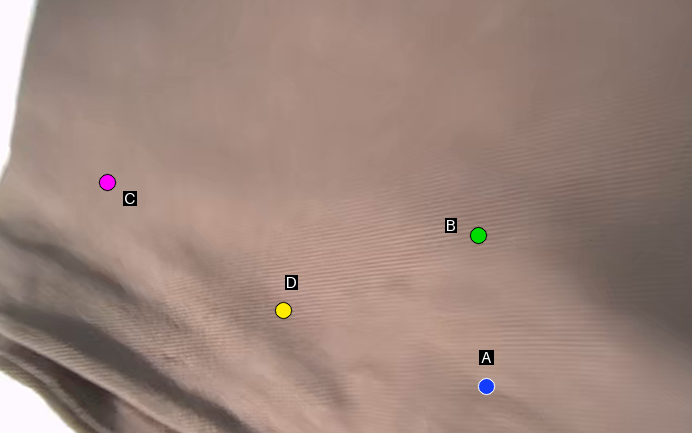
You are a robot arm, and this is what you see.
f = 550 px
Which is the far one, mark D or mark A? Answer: mark D
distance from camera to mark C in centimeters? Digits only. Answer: 25
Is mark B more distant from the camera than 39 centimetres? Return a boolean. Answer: false
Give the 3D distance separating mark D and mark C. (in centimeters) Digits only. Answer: 11
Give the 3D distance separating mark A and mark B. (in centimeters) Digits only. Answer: 4
